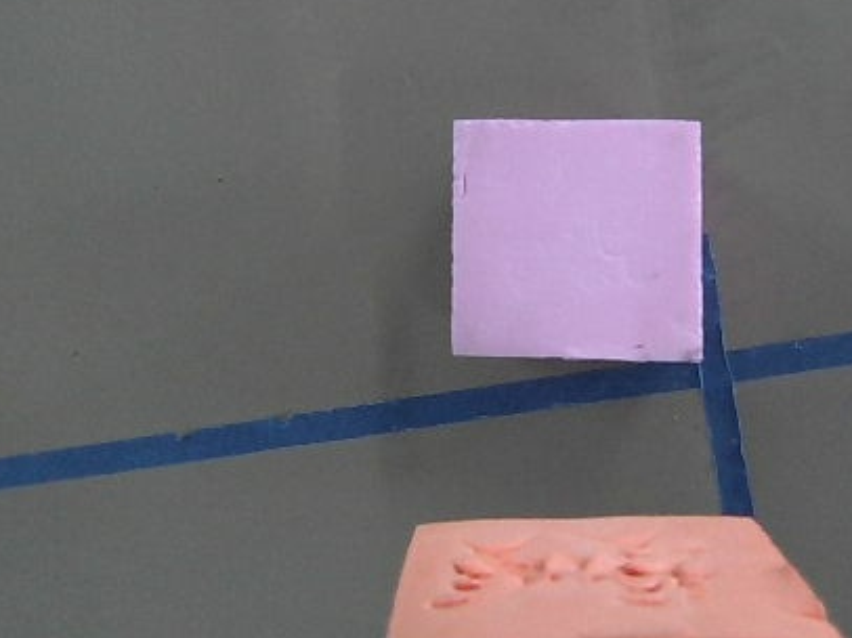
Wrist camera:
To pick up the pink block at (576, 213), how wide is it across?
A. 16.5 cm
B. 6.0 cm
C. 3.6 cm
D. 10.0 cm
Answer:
B
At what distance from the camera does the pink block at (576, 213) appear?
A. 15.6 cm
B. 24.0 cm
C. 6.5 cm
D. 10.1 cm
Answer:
B
